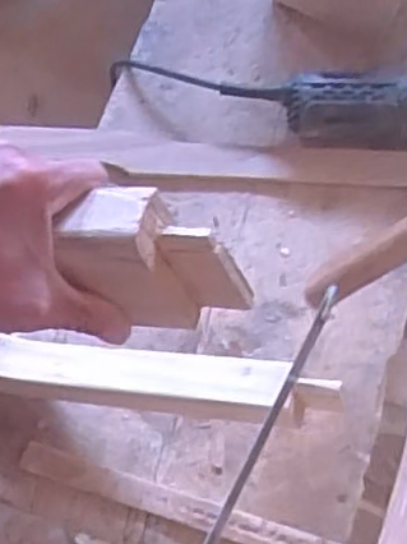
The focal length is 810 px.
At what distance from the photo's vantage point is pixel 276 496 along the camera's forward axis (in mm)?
622

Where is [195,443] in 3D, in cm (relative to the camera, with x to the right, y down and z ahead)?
(-0.6, 13.2, 62.9)

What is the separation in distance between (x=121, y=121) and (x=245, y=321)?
21.2cm

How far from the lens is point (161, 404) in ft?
1.772

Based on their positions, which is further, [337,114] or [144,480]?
[337,114]

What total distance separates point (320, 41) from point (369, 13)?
53 millimetres

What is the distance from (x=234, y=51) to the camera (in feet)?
2.495

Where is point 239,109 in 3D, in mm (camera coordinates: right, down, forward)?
(32, -145, 720)

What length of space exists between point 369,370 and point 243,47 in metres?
0.323

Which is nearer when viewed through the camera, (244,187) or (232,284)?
(232,284)

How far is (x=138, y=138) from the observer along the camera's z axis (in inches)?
27.97

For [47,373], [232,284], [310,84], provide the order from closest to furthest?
[232,284], [47,373], [310,84]

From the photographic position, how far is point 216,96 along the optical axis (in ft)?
2.329

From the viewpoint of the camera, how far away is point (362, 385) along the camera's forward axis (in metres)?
0.655

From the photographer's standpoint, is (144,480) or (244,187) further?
(244,187)

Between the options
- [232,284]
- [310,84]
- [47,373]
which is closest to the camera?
[232,284]

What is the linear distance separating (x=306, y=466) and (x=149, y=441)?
123 millimetres

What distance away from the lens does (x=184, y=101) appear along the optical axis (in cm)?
72.3

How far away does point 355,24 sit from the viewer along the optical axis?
2.474 feet

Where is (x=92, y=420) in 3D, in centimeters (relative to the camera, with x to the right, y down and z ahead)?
(-8.6, 11.5, 63.0)

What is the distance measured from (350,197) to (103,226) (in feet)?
1.202

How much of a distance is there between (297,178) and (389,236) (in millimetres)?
178

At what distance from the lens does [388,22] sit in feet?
2.422
